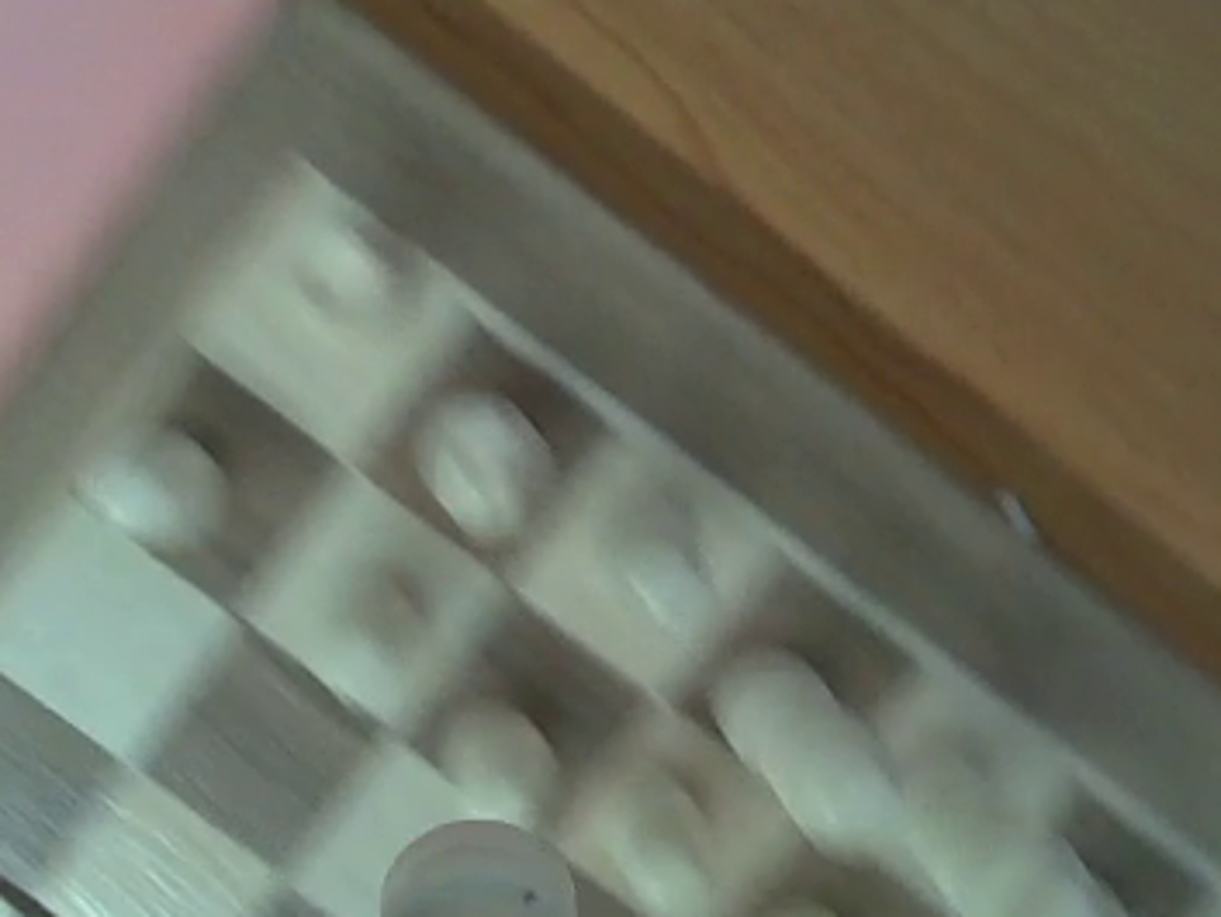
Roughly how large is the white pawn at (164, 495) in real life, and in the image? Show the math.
Real size ~ 1.9 cm
Edges: (124, 536), (210, 450)
Size in the image = sqrt((210 - 124)**2 + (536 - 450)**2) = 122 px
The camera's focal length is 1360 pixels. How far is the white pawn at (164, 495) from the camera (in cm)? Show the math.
Depth = focal length * real size / size in the image = 1360 * 1.9 / 122 = 21.2 cm
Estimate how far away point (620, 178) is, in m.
0.23
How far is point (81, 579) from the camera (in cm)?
21.4
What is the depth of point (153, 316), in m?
0.21
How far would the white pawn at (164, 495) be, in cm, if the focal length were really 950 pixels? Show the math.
Depth = focal length * real size / size in the image = 950 * 1.9 / 122 = 14.8 cm
